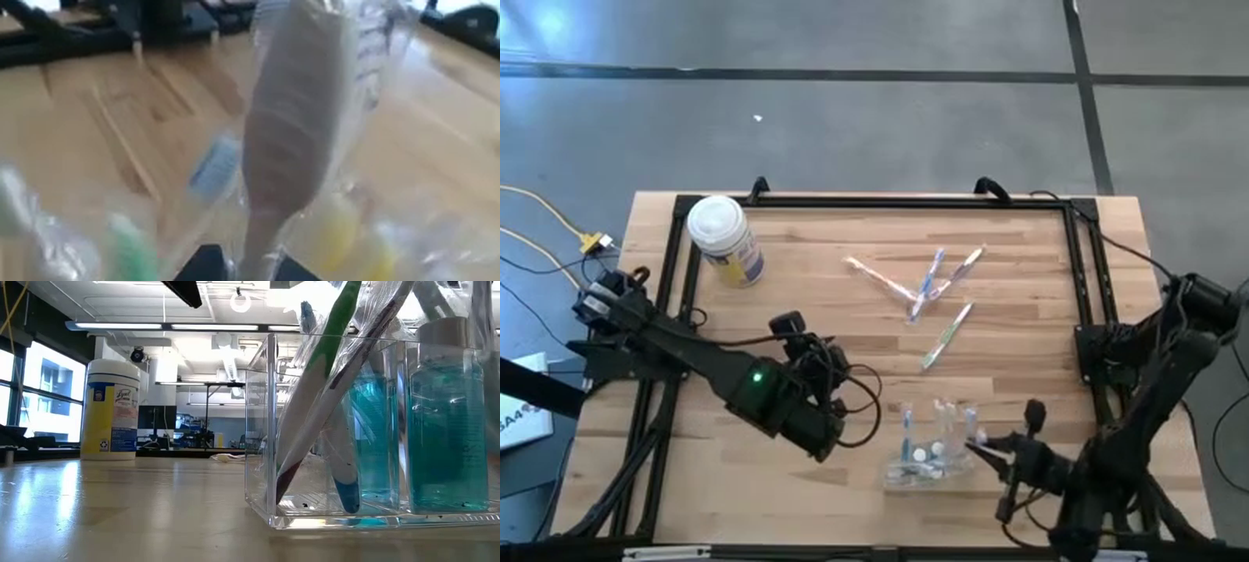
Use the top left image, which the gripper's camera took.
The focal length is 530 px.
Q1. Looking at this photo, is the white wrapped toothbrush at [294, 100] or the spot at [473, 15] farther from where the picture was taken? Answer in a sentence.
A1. Seen from the camera, of the white wrapped toothbrush at [294, 100] and the spot at [473, 15] the further one is the spot at [473, 15].

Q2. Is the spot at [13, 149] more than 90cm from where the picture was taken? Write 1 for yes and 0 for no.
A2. 0

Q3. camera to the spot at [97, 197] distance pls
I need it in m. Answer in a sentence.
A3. Along the camera's viewing axis, the spot at [97, 197] is 0.420m out.

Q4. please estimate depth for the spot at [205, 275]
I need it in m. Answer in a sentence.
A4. The estimated depth of the spot at [205, 275] from the camera is 0.087m.

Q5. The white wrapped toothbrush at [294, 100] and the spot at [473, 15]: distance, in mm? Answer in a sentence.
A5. The distance of the white wrapped toothbrush at [294, 100] from the spot at [473, 15] is about 765mm.

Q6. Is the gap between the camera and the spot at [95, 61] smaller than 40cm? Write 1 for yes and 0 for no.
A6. 0

